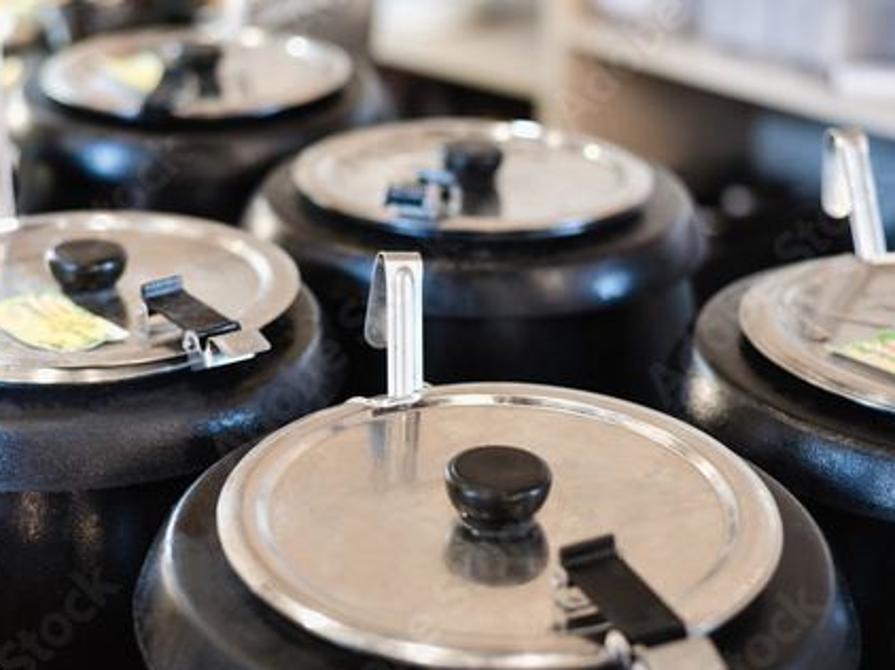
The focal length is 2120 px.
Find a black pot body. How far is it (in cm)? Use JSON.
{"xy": [512, 293], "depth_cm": 135.8}
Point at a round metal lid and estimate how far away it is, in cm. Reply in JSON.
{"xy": [401, 524], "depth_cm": 107.1}
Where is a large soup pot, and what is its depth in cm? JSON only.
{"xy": [495, 247], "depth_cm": 138.5}
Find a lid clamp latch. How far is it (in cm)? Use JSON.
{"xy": [639, 622], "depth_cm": 98.5}
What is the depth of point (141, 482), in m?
1.19
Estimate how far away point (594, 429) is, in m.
1.15
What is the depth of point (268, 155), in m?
1.61
